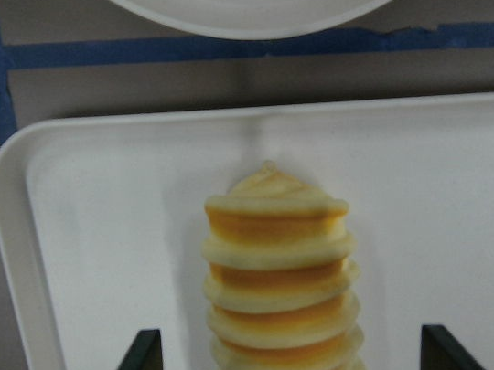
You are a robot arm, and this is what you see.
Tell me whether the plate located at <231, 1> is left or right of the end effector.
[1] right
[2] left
2
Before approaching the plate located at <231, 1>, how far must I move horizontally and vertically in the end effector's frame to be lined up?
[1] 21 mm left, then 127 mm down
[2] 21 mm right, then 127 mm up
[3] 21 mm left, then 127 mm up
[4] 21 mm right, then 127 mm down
3
